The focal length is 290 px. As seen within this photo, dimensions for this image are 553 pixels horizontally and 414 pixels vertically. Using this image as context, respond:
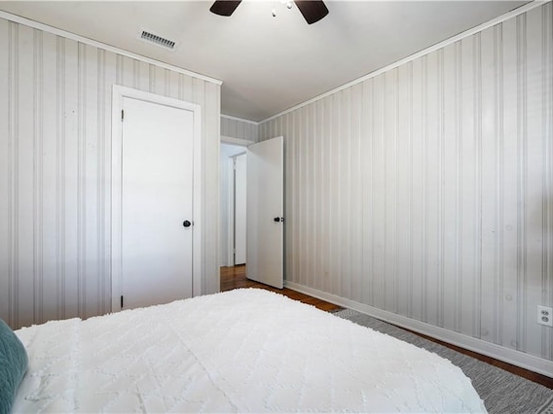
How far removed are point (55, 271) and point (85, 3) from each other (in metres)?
1.96

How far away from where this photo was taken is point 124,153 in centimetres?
263

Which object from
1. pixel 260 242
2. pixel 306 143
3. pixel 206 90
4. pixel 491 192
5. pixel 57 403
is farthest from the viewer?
pixel 260 242

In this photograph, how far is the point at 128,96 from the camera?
2.66 m

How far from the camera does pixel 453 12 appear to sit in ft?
6.70

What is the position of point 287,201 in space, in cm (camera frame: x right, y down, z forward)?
(16, -8, 411)

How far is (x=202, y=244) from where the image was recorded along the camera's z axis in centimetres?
303

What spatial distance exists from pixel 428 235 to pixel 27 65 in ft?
11.4

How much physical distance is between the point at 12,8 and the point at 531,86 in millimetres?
3668

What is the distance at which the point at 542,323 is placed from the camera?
1.90m

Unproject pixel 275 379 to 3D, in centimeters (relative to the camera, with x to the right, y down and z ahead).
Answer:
(0, 53, 89)

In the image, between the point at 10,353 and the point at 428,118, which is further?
the point at 428,118

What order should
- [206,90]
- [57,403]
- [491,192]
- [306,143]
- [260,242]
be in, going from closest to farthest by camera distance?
[57,403], [491,192], [206,90], [306,143], [260,242]

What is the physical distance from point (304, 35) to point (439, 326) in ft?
8.72

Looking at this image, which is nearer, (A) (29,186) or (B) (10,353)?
(B) (10,353)

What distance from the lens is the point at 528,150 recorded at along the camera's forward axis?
1969mm

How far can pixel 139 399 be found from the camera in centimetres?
82

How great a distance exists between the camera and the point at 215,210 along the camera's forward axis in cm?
312

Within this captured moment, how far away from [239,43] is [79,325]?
90.6 inches

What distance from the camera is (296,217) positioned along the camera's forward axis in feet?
12.9

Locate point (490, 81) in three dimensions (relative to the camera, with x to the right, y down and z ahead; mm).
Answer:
(1614, -952, 2152)

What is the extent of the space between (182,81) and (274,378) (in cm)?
289

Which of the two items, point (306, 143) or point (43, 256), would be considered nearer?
point (43, 256)
